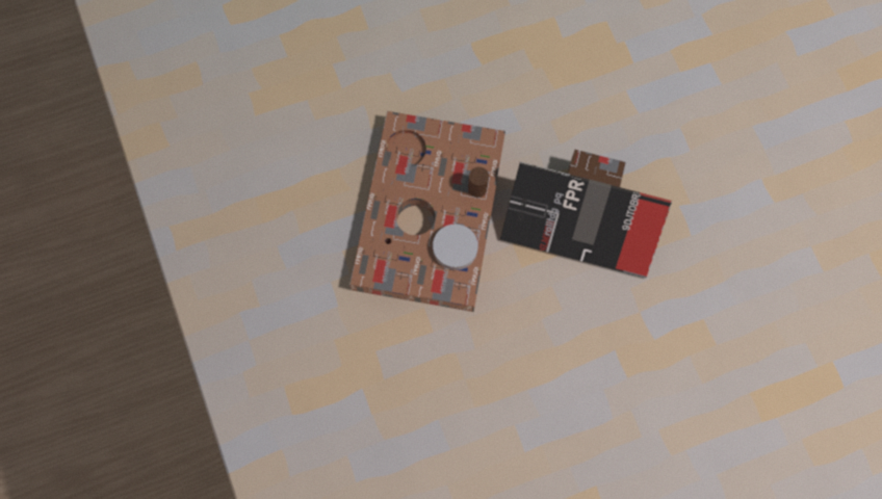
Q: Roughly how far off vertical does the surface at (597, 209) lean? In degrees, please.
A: 44
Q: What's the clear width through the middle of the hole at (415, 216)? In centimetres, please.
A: 3.9
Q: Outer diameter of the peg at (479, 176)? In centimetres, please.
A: 1.9
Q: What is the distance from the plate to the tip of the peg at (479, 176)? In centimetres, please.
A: 3.4
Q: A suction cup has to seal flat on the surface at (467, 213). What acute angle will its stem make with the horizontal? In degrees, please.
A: 90
